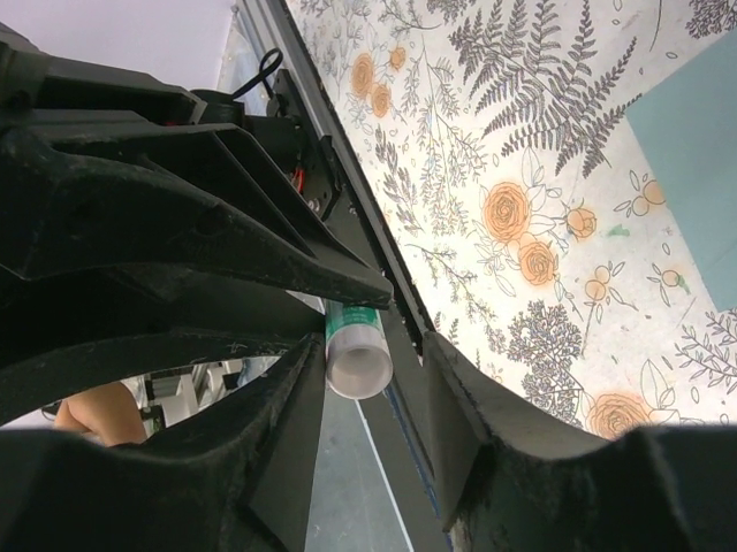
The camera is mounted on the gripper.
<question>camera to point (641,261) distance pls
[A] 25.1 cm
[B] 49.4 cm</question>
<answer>A</answer>
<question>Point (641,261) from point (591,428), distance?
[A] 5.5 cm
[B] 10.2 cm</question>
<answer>B</answer>
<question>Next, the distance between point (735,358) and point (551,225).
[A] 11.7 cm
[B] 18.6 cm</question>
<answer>A</answer>
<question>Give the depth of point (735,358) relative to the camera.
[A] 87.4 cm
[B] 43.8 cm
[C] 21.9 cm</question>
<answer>C</answer>
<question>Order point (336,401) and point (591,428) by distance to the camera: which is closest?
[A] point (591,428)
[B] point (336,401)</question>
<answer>A</answer>
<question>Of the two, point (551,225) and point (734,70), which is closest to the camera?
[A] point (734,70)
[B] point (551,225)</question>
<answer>A</answer>
